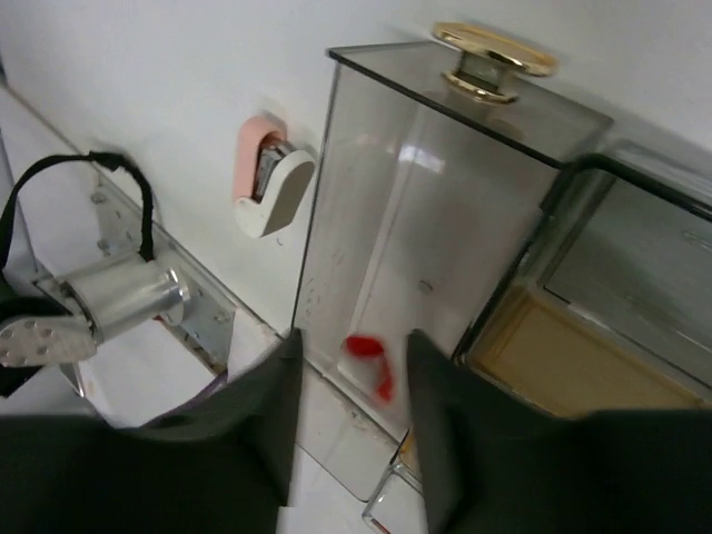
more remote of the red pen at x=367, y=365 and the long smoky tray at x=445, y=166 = The red pen
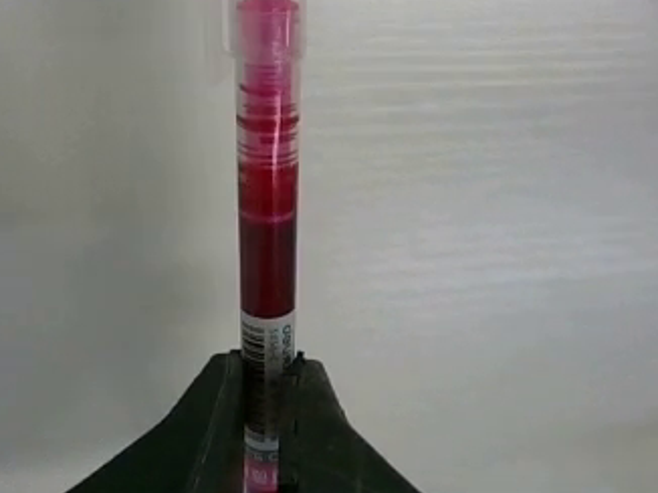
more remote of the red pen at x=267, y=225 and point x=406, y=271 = Point x=406, y=271
